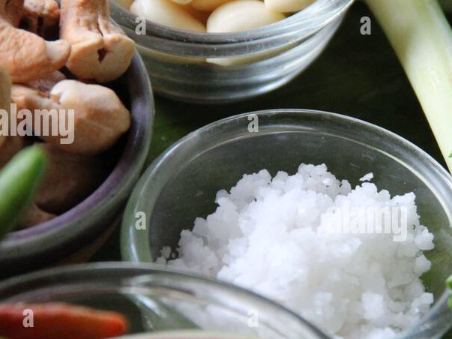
Prompt: whats closer to the camera the purple rimmed bowl at x=97, y=205 or the spot at pixel x=13, y=316
Response: the spot at pixel x=13, y=316

Prompt: How far off is the purple rimmed bowl at x=97, y=205 from the glass bowl of coarse salt at x=311, y=226? Roughly is fine.
Response: 2 inches

Prompt: what depth is the glass bowl of coarse salt at x=311, y=226 at
Roughly is fine.
Response: 13 inches

Prompt: What's the distance from my viewpoint to the pile of coarse sea salt at x=317, y=250? Roughly is fine.
Response: 13 inches

Prompt: The spot at pixel x=405, y=155 is how far from the camera? Roughly is fine.
Response: 14 inches

Prompt: What is the distance between the camera and the spot at pixel x=345, y=319? Roughly is fine.
Response: 13 inches

Prompt: Range to the spot at pixel x=327, y=307? Roughly is fine.
Response: 13 inches

